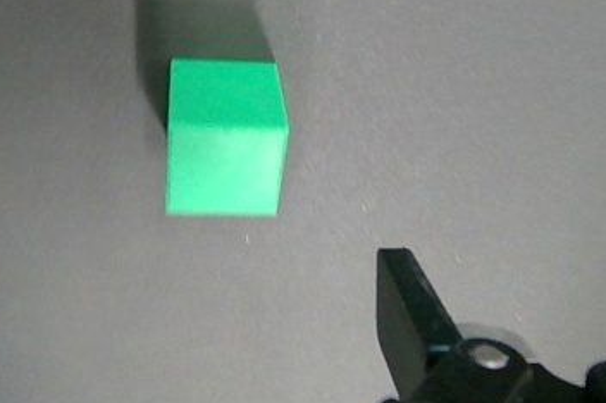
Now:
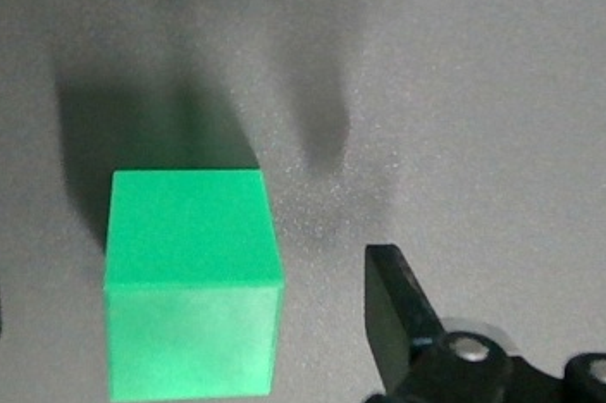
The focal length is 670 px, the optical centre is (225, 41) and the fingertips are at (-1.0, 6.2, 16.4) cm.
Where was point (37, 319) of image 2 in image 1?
[108, 171]
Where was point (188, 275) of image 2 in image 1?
[223, 121]
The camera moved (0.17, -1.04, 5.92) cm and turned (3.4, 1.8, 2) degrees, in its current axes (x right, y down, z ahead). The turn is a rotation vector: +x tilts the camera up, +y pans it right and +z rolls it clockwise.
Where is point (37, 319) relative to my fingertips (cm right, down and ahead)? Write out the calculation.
Same point in image 1: (108, 171)
Lens distortion: small
Corrected for the turn = (108, 171) rotated by (-3.4, -1.8, -2) degrees = (90, 218)
Disparity in y = 218 - 319 = -101 px
Pixels from centre = 218 - 41 = 177 px
Depth = (focal length · move down - pixels from centre · move ahead) / disparity = (670 · (-1.04) - 177 · 5.92) / (-101) = (-696.8 - 1047.84) / (-101) = -1744.64 / (-101) = 17.3 cm
Right of the camera = (x - centre x) · depth / focal length = (37 - 225) · 17.3 / 670 = -4.9 cm
Down from the camera = (y - centre y) · depth / focal length = (319 - 41) · 17.3 / 670 = 7.2 cm
Offset = (right, down, depth) - fingertips = (-4.9, 7.2, 17.3) - (-1.0, 6.2, 16.4) = (-3.9, 1.0, 0.9) cm
Between the fingers? maybe
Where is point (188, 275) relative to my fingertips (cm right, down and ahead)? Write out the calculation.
Same point in image 1: (223, 121)
Lens distortion: small
Corrected for the turn = (223, 121) rotated by (-3.4, -1.8, -2) degrees = (205, 162)
Disparity in y = 162 - 275 = -113 px
Pixels from centre = 162 - 41 = 121 px
Depth = (focal length · move down - pixels from centre · move ahead) / disparity = (670 · (-1.04) - 121 · 5.92) / (-113) = (-696.8 - 716.32) / (-113) = -1413.12 / (-113) = 12.5 cm
Right of the camera = (x - centre x) · depth / focal length = (188 - 225) · 12.5 / 670 = -0.7 cm
Down from the camera = (y - centre y) · depth / focal length = (275 - 41) · 12.5 / 670 = 4.4 cm
Offset = (right, down, depth) - fingertips = (-0.7, 4.4, 12.5) - (-1.0, 6.2, 16.4) = (0.3, -1.8, -3.9) cm
Between the fingers? no
